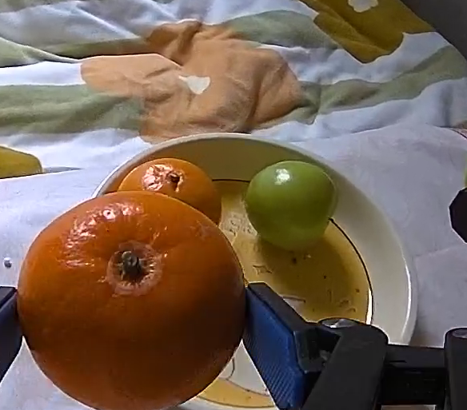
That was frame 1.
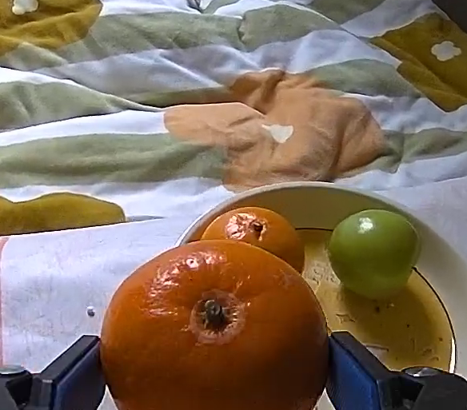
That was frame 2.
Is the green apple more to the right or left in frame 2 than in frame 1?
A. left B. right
B

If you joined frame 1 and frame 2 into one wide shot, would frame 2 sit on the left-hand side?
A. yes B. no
A

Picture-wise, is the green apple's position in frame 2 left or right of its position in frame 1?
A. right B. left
A

